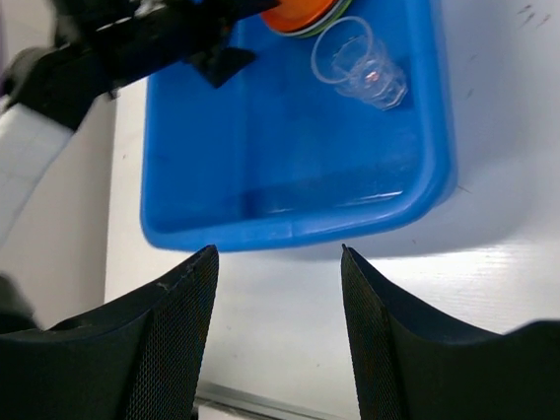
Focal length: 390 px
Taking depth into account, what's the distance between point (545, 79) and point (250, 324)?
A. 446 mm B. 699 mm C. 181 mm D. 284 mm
A

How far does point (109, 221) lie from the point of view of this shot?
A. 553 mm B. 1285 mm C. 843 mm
C

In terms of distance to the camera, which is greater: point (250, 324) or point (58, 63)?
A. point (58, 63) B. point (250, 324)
B

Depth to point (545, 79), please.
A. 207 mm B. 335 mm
B

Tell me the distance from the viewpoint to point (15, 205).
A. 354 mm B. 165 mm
A

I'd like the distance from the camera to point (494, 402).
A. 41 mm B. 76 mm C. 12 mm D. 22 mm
A

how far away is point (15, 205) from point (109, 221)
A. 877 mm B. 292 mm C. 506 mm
C

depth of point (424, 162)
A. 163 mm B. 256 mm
B

